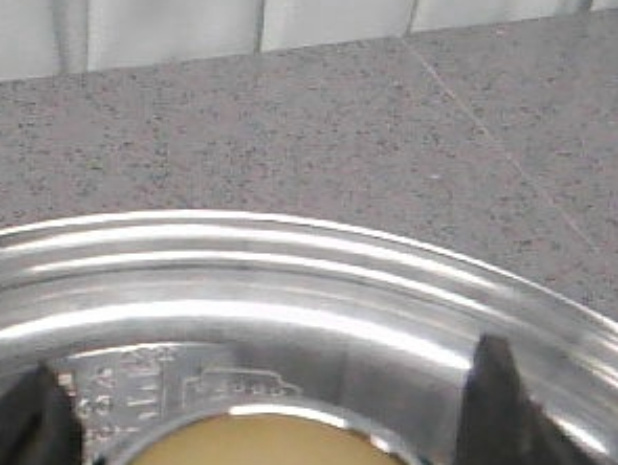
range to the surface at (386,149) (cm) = 50
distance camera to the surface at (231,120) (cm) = 50
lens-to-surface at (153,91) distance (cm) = 51
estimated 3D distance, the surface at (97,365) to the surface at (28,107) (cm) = 30
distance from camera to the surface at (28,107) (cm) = 49
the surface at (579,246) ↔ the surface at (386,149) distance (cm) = 10
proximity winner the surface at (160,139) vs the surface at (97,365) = surface at (97,365)
